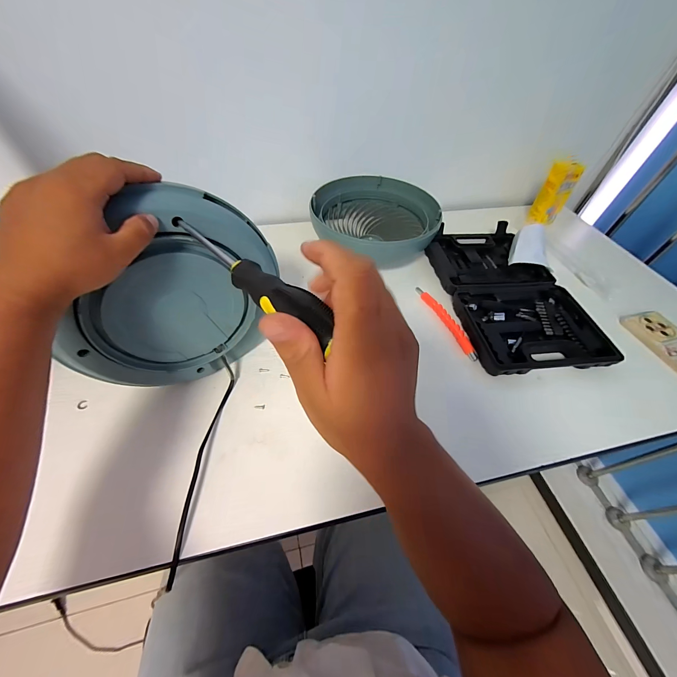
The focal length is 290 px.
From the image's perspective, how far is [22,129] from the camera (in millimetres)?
488

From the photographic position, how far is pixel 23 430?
0.643 feet

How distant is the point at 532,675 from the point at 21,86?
0.938 meters

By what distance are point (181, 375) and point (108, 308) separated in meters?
0.118

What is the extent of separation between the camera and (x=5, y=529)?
18.6cm

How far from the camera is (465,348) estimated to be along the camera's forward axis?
0.462 metres

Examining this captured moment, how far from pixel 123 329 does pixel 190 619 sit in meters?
0.395

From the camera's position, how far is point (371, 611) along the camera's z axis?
40.7cm

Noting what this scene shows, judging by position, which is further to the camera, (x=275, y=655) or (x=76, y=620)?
(x=76, y=620)

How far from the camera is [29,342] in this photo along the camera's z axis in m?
0.193

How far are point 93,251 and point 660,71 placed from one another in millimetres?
1114

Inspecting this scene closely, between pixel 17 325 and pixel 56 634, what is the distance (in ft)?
3.426

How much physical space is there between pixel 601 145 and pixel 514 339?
722 millimetres

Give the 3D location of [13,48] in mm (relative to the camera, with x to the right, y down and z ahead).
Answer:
(-507, -453, 451)

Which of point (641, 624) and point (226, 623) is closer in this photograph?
point (226, 623)

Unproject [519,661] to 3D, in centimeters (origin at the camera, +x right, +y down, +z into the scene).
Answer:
(11.8, 21.0, 18.9)

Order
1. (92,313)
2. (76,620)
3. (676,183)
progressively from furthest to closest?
(76,620), (676,183), (92,313)

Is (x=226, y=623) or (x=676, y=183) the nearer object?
(x=226, y=623)

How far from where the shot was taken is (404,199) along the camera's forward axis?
644 millimetres

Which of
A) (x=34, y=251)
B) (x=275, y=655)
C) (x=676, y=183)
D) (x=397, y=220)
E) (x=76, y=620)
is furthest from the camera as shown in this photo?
(x=76, y=620)

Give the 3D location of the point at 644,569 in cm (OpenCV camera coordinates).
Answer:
(89.1, 67.2, 84.2)

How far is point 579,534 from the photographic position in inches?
38.11

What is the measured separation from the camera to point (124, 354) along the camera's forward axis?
31.2 cm
